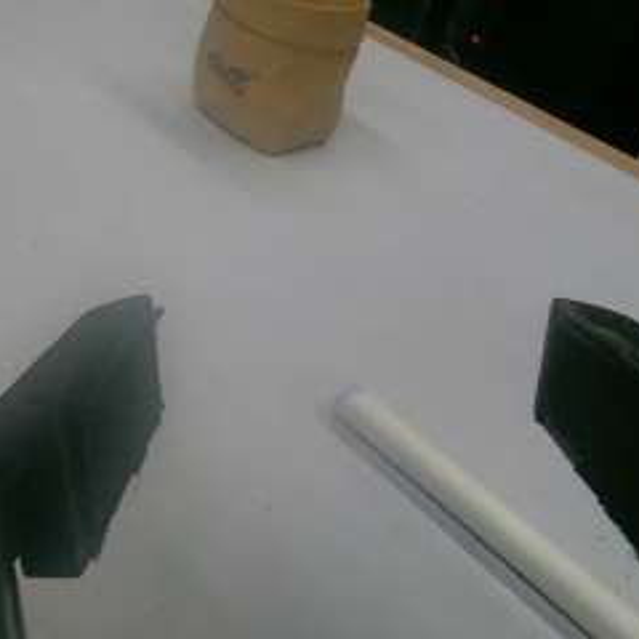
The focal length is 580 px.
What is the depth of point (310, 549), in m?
0.159
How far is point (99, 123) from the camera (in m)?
0.292
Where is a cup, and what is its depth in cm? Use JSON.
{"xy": [278, 70], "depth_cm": 27.8}
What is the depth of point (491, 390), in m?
0.220
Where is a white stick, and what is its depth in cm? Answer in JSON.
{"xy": [483, 523], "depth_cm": 17.2}
